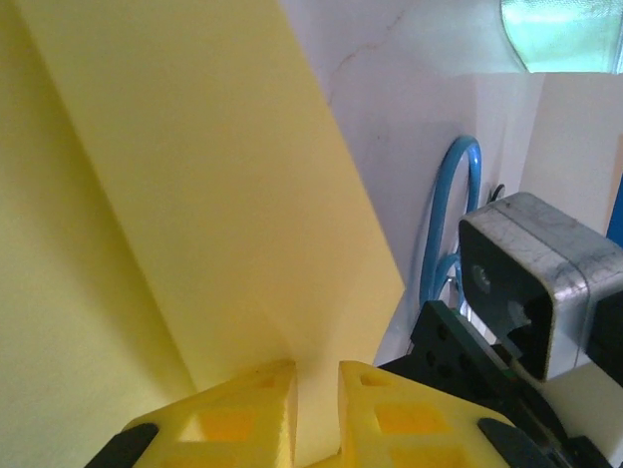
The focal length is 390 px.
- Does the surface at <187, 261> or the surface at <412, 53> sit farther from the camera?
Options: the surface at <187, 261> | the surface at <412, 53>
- the surface at <412, 53>
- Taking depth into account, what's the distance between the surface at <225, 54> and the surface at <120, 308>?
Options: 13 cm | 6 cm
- 6 cm
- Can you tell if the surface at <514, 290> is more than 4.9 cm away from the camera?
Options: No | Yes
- Yes
